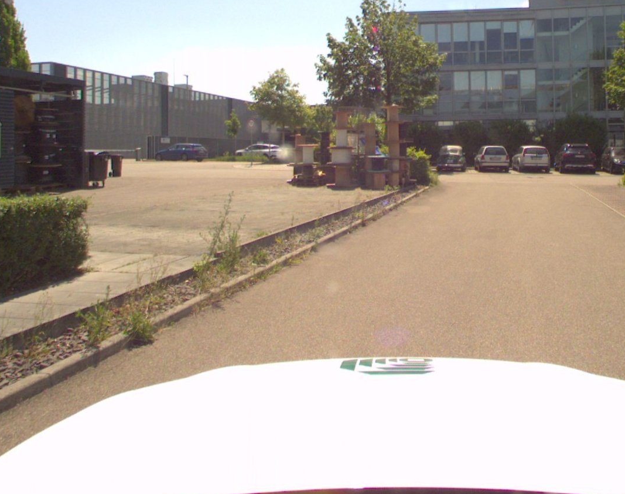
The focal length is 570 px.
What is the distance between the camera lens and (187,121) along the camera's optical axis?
247 feet

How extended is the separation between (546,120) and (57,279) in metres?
41.0

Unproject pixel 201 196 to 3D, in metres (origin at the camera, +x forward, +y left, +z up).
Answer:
(17.06, 3.14, 1.51)

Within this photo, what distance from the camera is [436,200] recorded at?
53.3 feet

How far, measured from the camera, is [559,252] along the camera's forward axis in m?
8.06

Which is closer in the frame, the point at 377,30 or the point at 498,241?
the point at 498,241

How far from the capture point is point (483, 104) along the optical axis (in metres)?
39.2

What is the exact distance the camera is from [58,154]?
64.7 feet

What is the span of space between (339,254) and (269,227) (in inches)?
78.3

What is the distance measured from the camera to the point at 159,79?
7801cm

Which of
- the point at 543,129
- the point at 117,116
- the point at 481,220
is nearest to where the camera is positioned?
the point at 481,220

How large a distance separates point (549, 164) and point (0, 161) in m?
28.2

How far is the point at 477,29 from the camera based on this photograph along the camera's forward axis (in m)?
38.6

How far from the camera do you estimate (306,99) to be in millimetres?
41049

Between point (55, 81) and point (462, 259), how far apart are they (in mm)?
15388

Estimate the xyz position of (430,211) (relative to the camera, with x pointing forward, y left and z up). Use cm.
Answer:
(1364, -291, 84)

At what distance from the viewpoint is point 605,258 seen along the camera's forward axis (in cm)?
741

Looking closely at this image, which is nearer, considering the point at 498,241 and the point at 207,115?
the point at 498,241

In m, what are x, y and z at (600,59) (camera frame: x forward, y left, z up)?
(39.21, -21.94, 13.78)

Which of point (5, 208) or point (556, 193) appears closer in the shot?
point (5, 208)

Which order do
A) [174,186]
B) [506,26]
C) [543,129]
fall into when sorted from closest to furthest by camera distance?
[174,186], [543,129], [506,26]

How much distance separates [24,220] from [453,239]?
6256 mm

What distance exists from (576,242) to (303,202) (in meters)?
7.45
